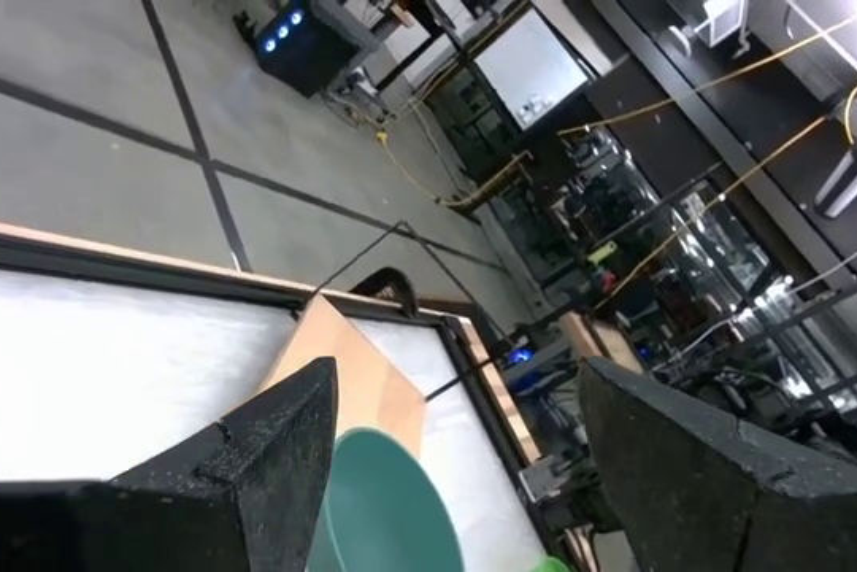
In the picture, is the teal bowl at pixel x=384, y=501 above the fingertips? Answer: no
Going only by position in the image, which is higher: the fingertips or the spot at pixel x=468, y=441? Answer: the fingertips
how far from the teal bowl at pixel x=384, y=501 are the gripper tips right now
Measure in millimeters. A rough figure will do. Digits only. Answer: 307
